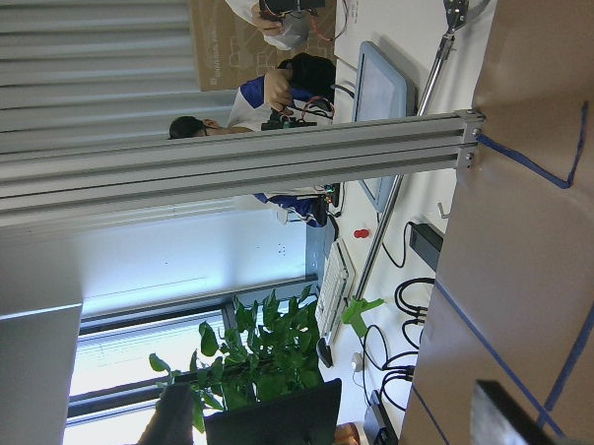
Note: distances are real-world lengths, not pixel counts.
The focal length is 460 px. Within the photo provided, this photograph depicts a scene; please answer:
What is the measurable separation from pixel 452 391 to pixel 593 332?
0.31 meters

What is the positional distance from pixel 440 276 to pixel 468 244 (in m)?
0.09

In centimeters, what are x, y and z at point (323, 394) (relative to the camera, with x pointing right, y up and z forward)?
(6.0, -39.1, 103.8)

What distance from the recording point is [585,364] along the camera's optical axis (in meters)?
0.45

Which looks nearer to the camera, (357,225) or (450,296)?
(450,296)

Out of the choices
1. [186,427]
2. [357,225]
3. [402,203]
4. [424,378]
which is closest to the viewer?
[186,427]

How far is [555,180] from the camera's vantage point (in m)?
0.45

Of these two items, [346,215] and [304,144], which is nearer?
[304,144]

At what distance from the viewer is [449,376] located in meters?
0.70

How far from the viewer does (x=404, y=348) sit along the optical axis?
39.66 inches

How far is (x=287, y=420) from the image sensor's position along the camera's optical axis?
1.05 m

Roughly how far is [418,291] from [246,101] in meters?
1.02

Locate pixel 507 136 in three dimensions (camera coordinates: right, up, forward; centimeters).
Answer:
(23.1, 9.5, 50.4)

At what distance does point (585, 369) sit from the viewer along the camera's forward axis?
446 millimetres

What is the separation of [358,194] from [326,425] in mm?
578

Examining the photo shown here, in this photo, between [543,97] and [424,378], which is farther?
[424,378]

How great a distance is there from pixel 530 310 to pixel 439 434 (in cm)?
35.6

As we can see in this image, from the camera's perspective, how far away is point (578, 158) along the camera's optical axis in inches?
16.55

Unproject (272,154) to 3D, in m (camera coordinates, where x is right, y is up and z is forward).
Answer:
(-0.026, 0.072, 0.485)

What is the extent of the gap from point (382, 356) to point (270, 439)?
1.094 ft

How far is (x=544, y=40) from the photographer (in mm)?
440

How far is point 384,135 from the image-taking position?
1.661 feet

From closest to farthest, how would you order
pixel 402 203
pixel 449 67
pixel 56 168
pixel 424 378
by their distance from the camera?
pixel 56 168 < pixel 449 67 < pixel 424 378 < pixel 402 203
